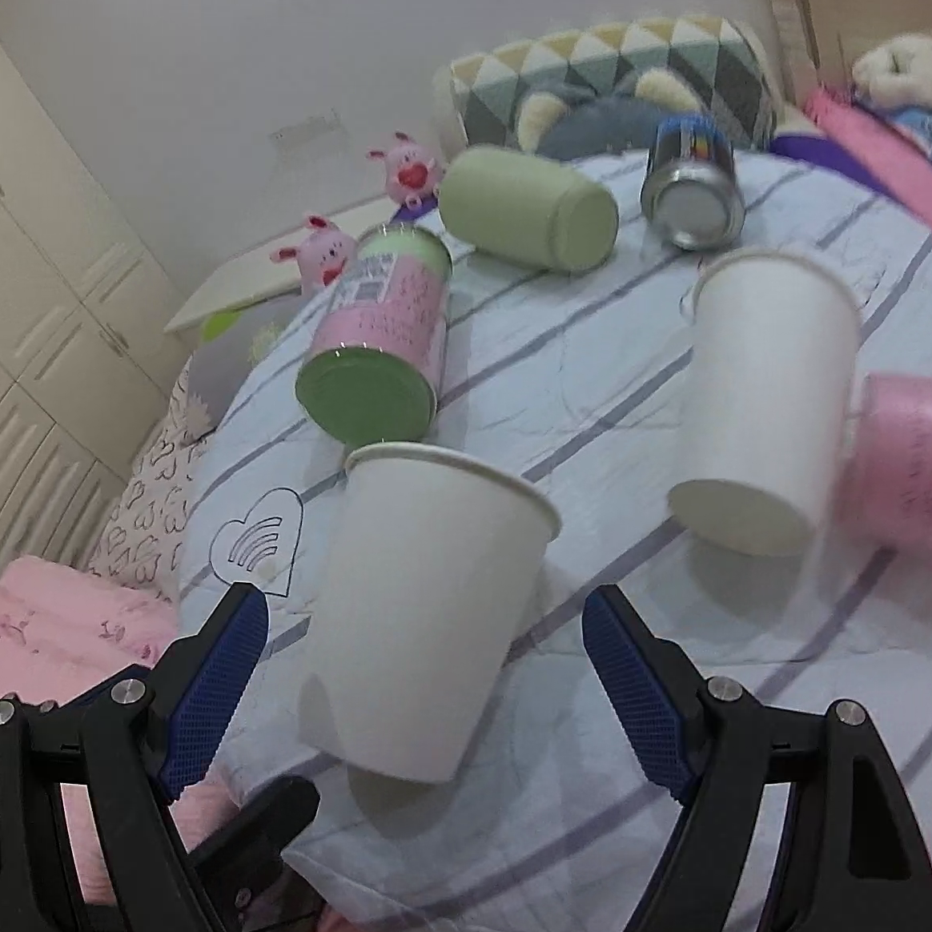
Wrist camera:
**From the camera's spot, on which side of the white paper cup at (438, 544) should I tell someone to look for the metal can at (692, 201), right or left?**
right

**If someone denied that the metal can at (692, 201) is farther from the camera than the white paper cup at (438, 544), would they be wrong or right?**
wrong

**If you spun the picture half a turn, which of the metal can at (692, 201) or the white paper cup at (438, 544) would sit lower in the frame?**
the metal can

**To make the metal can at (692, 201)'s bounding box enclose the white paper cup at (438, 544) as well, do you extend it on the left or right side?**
left

